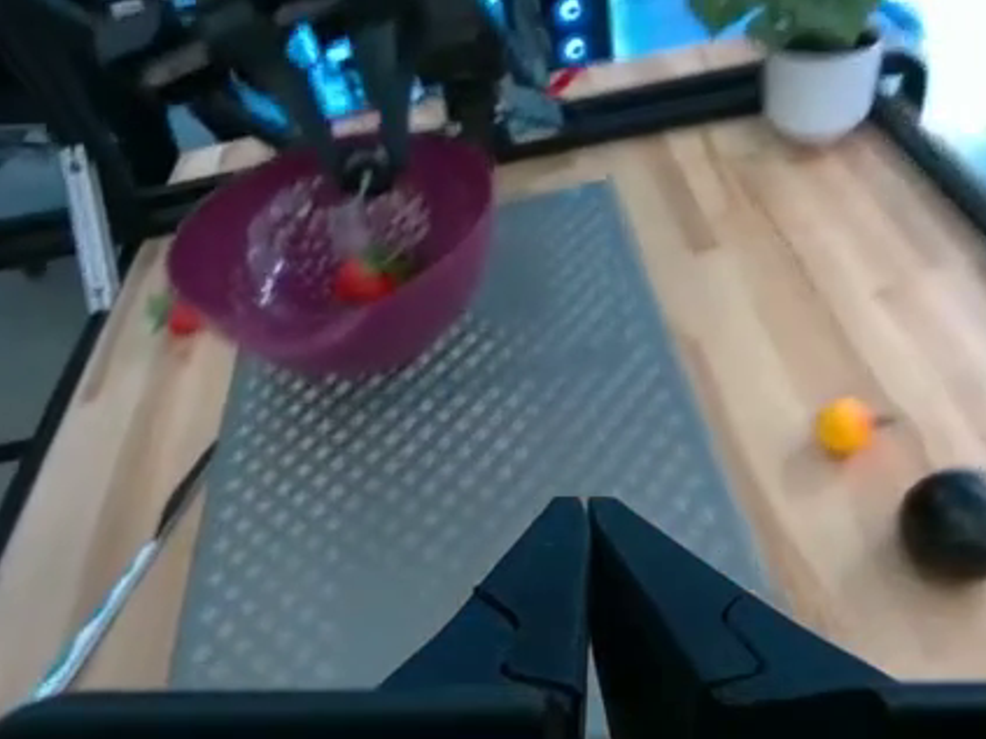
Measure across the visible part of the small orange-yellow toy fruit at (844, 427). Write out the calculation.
True span ~ 3.3 cm
Edges: (825, 447), (866, 406)
Apparent span = sqrt((866 - 825)**2 + (447 - 406)**2) = 58 px
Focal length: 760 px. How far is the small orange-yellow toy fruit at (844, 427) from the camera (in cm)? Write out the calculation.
Distance from the camera = focal length * true span / apparent span = 760 * 3.3 / 58 = 43.2 cm
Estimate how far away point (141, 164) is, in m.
0.765
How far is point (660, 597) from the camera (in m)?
0.074
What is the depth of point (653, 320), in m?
0.360
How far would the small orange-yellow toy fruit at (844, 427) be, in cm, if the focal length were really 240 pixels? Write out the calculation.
Distance from the camera = focal length * true span / apparent span = 240 * 3.3 / 58 = 13.7 cm
